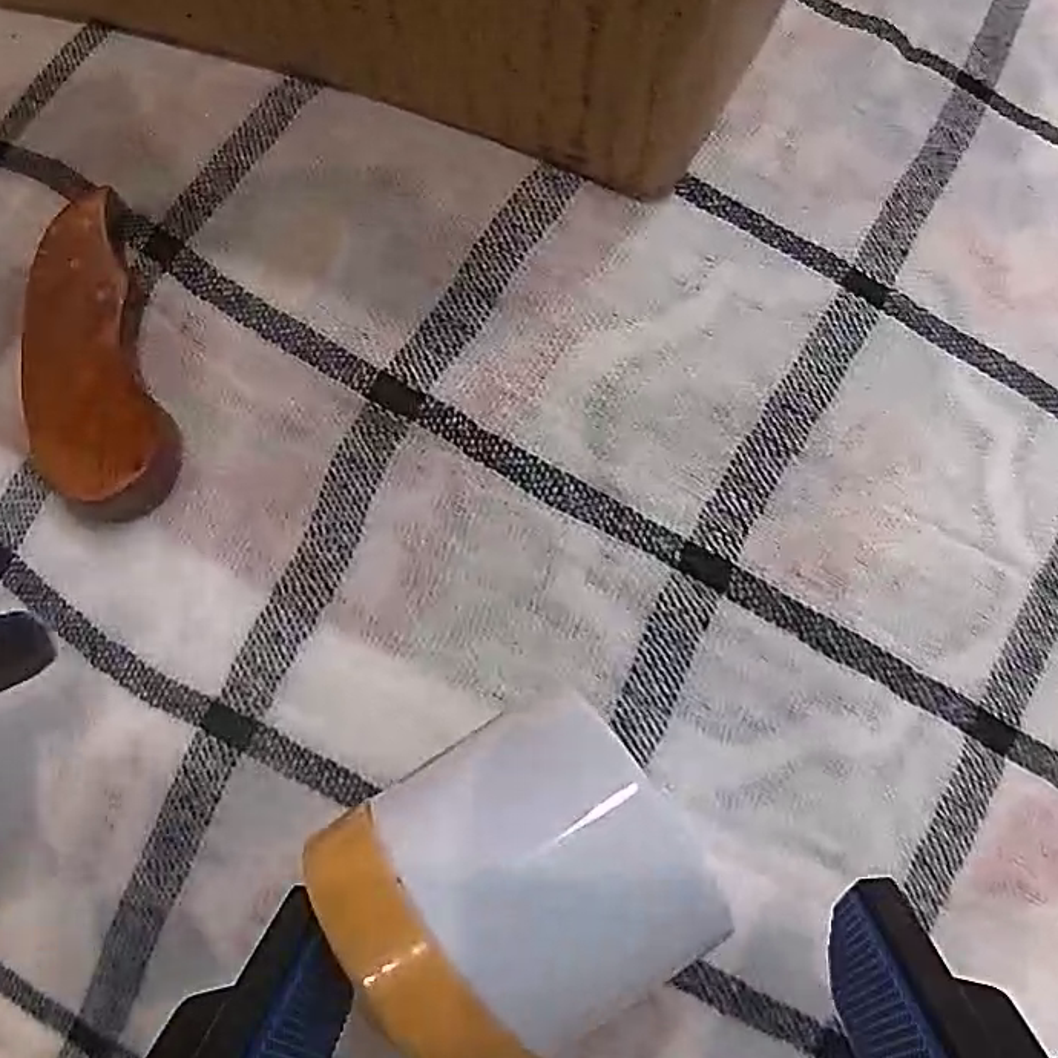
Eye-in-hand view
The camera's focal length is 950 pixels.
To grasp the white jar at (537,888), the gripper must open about 0.042 metres.
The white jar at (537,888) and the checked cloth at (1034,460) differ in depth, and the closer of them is the white jar.
